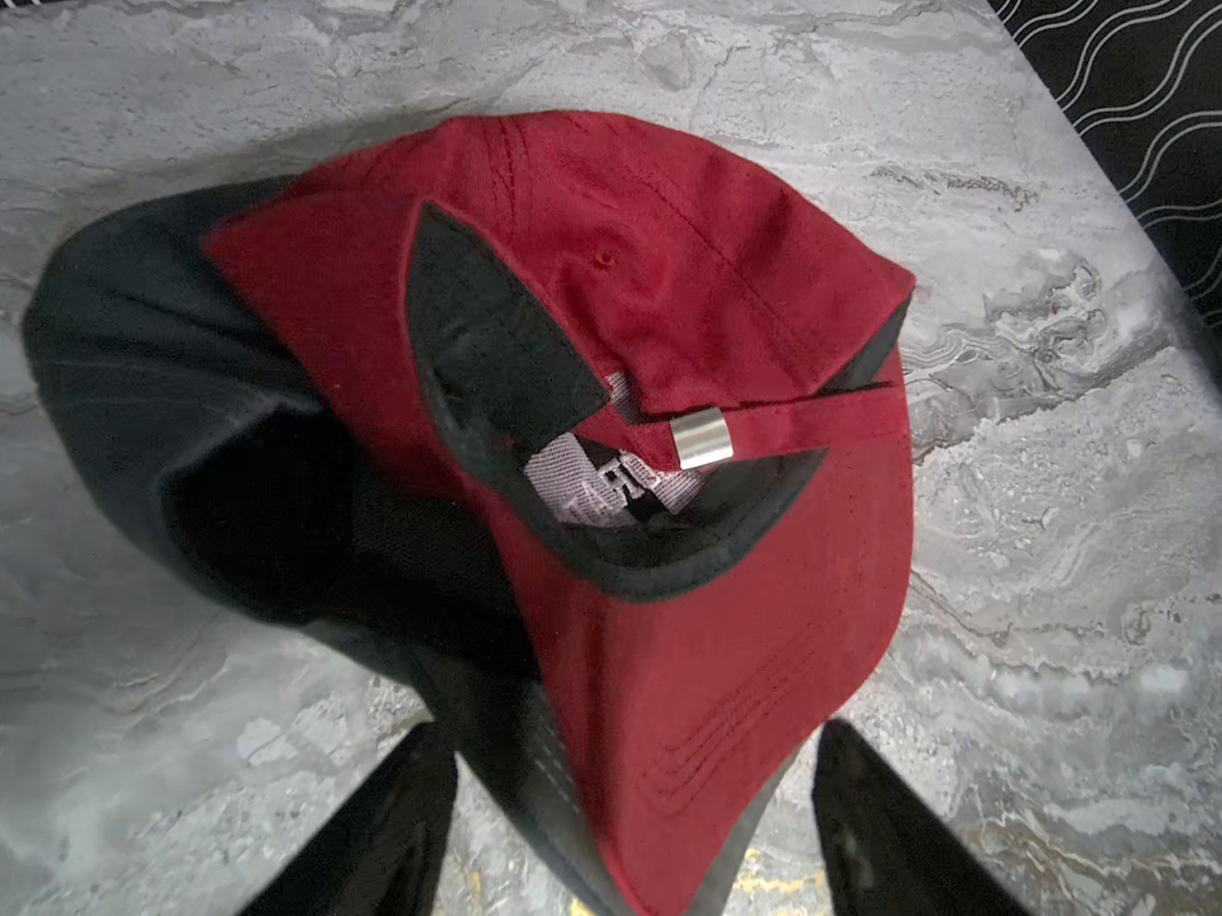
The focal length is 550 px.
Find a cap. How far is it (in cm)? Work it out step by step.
Location: (738, 616)
Opposite edges: (464, 119), (843, 701)
Apparent size = √((843 − 464)² + (701 − 119)²) = 695 px
Actual size ≈ 21.7 cm
Depth = focal length × actual size ÷ apparent size = 550 × 21.7 ÷ 695 = 17.2 cm
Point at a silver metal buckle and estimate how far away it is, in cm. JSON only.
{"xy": [700, 431], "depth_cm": 20.2}
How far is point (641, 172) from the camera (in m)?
0.195
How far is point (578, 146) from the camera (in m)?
0.183
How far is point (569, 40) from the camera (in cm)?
27.7
